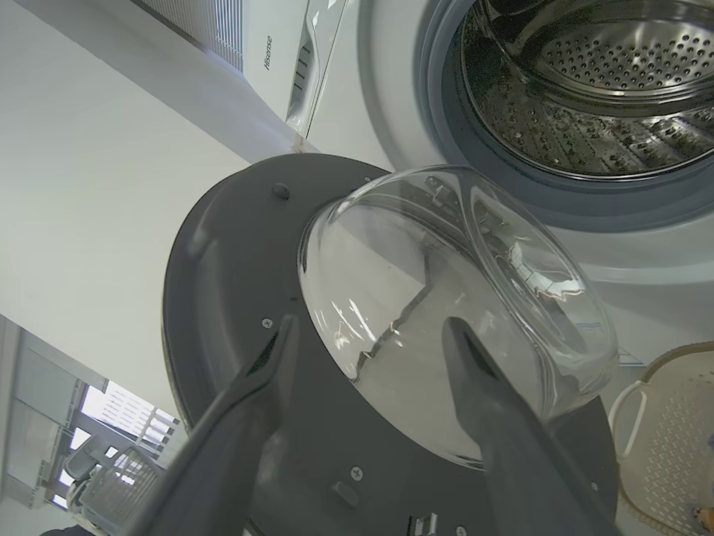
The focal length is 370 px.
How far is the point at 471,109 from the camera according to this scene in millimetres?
430

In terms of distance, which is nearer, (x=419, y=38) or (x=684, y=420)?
(x=419, y=38)

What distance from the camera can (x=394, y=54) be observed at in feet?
1.245

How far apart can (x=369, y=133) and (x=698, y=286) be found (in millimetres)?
454

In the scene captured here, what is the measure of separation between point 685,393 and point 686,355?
0.159ft

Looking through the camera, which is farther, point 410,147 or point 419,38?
point 410,147

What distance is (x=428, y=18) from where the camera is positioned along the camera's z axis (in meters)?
0.330

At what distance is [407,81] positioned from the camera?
401 mm

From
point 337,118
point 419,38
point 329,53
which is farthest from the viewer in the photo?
point 337,118

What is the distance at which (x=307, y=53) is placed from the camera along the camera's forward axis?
44.1 centimetres

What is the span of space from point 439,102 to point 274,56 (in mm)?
231

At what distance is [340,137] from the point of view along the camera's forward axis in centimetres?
55.1

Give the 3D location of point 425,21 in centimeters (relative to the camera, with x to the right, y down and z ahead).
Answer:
(6.3, -22.6, 33.4)

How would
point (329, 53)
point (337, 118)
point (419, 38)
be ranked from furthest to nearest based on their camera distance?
point (337, 118)
point (329, 53)
point (419, 38)

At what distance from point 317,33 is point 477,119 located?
208 mm

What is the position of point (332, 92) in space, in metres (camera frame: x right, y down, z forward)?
(-0.031, -0.227, 0.476)

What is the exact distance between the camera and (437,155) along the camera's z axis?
18.56 inches

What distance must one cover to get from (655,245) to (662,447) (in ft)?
0.838

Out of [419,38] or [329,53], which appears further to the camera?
[329,53]

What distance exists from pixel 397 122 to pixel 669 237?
338 millimetres

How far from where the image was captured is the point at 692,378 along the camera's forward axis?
0.453m

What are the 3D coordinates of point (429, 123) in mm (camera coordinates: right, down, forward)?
(86, -171, 435)

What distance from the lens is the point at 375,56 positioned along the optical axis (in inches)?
15.36
